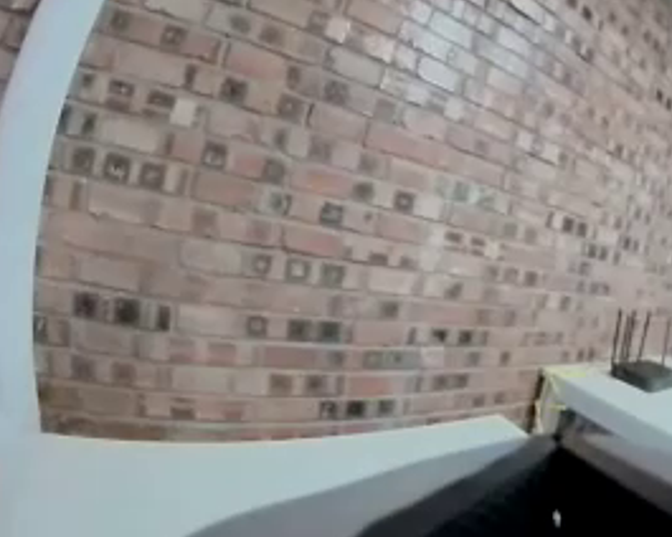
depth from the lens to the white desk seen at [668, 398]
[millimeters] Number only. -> 766
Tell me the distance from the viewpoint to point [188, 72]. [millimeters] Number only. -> 709
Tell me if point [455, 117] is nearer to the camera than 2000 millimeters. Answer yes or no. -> Yes.
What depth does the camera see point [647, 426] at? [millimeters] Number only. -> 661
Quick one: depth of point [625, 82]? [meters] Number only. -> 0.915
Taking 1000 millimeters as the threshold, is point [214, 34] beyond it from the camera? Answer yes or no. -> No.
